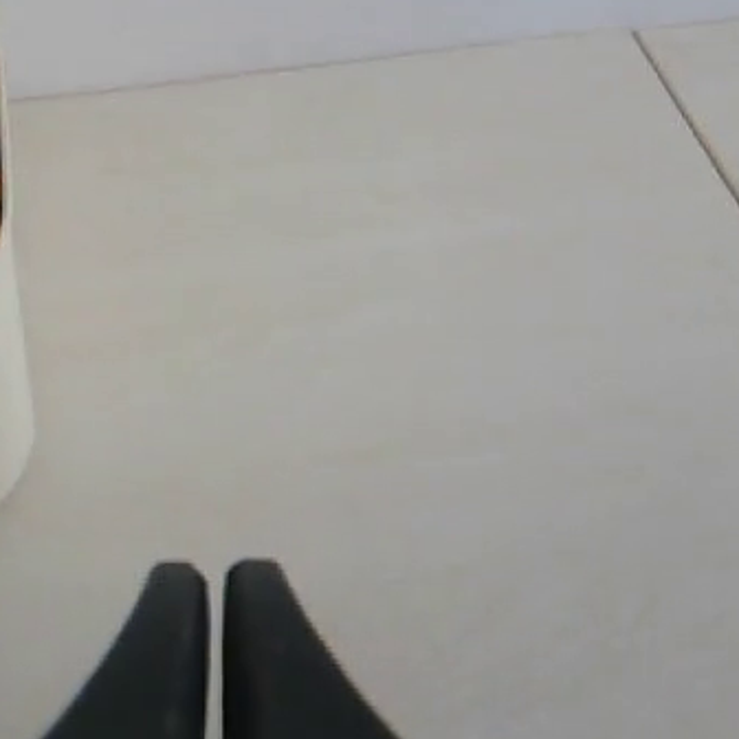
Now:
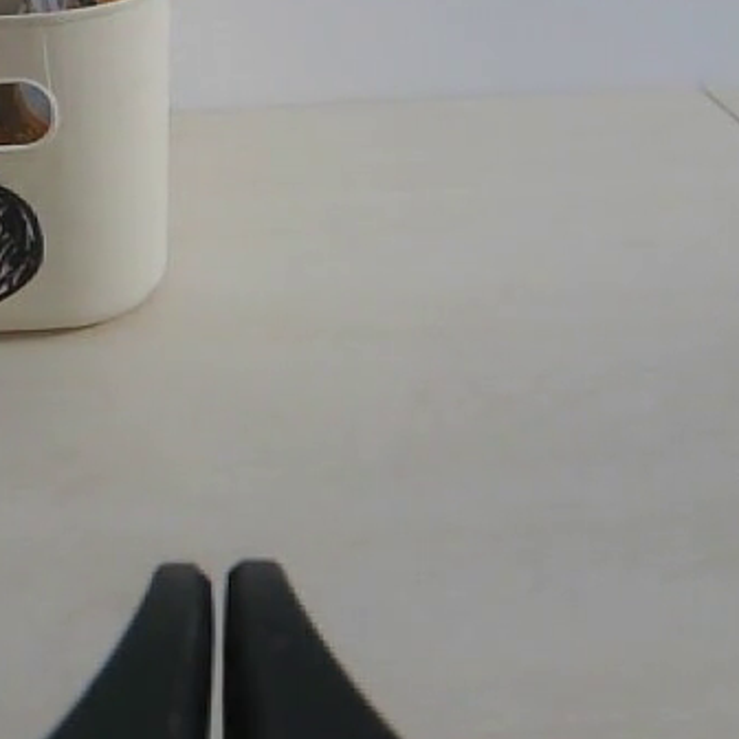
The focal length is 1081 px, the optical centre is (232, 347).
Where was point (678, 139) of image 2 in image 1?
[602, 137]
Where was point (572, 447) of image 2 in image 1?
[486, 696]
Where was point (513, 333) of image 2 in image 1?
[423, 504]
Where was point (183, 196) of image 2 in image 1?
[44, 274]
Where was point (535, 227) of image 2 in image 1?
[445, 312]
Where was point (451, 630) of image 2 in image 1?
out of view
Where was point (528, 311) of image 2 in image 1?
[439, 464]
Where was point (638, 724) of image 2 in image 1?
out of view
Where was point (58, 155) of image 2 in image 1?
out of view
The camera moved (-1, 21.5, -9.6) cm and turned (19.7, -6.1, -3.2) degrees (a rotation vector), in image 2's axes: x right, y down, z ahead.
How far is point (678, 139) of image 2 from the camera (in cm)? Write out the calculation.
In image 1: (602, 137)
Lens distortion: small
Corrected for the turn = (602, 137) rotated by (-19.7, 6.1, 3.2) degrees = (736, 537)
Shift in y = 537 - 139 = 398 px
Pixels from centre = 537 - 347 = 190 px
Depth = (focal length * move down - pixels from centre * move ahead) / shift = (1081 * 21.5 - 190 * (-9.6)) / 398 = (23241.5 - (-1824)) / 398 = 25065.5 / 398 = 63.0 cm
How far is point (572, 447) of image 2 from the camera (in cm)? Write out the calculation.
In image 1: (486, 696)
Lens distortion: small
Corrected for the turn = (486, 696) rotated by (-19.7, 6.1, 3.2) degrees = (643, 1225)
Shift in y = 1225 - 447 = 778 px
Pixels from centre = 1225 - 347 = 878 px
Depth = (focal length * move down - pixels from centre * move ahead) / shift = (1081 * 21.5 - 878 * (-9.6)) / 778 = (23241.5 - (-8428.8)) / 778 = 31670.3 / 778 = 40.7 cm
